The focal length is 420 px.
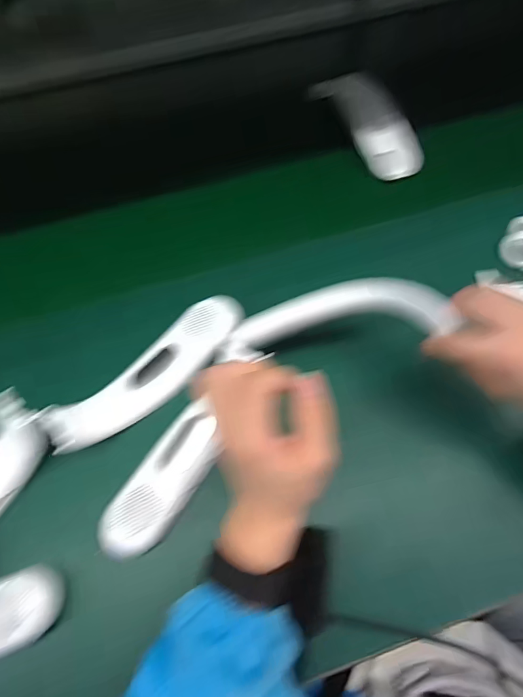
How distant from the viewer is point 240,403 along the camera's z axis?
0.255 metres

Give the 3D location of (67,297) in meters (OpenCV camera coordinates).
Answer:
(-0.358, -0.095, 0.769)

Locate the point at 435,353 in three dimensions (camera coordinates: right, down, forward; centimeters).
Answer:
(14.5, 0.4, 34.8)

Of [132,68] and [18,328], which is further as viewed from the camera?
[132,68]

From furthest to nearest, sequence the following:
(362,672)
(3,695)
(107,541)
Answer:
(3,695) > (362,672) > (107,541)

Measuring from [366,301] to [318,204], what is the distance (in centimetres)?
56.8

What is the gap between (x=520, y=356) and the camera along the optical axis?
1.037ft

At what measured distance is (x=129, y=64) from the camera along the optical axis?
79.3cm

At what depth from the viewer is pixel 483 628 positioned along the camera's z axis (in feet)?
1.480

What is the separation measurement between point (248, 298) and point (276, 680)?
2.419ft

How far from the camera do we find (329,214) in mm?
844

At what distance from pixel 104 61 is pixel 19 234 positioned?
37.0 cm

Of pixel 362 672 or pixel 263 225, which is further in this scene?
pixel 263 225

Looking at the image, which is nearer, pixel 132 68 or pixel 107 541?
pixel 107 541

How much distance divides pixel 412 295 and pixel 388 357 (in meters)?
0.144

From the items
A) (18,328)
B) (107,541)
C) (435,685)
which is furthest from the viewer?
(18,328)

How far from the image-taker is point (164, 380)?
39.9 cm

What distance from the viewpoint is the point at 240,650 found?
255 millimetres

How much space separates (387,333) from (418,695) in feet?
1.146

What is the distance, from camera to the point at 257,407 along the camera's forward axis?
25.6 cm

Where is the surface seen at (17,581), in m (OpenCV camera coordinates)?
(-0.196, 0.187, 0.333)

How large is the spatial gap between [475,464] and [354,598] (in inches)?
7.01

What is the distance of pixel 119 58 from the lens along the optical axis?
2.565 feet
